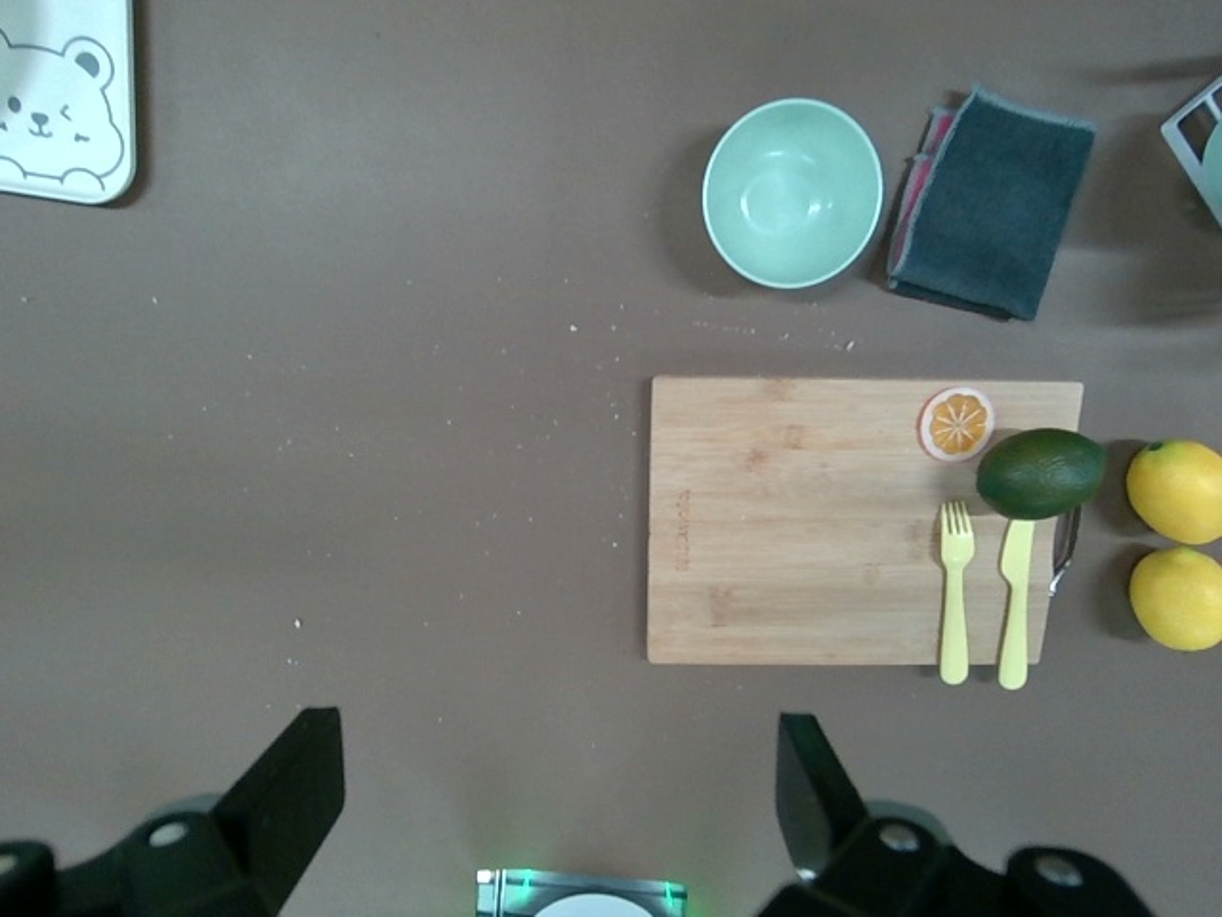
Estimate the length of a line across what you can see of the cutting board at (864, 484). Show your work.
True size ≈ 23.5 cm
Edge pixels: (863, 663), (866, 380)
Size in pixels = √((866 - 863)² + (663 - 380)²) = 283 px
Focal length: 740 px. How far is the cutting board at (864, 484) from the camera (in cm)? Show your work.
Distance from the camera = focal length × true size / size in pixels = 740 × 23.5 / 283 = 61.4 cm
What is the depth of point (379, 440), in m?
0.583
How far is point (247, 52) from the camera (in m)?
0.519
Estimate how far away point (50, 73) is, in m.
0.521
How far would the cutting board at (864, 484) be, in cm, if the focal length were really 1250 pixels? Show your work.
Distance from the camera = focal length × true size / size in pixels = 1250 × 23.5 / 283 = 103.8 cm
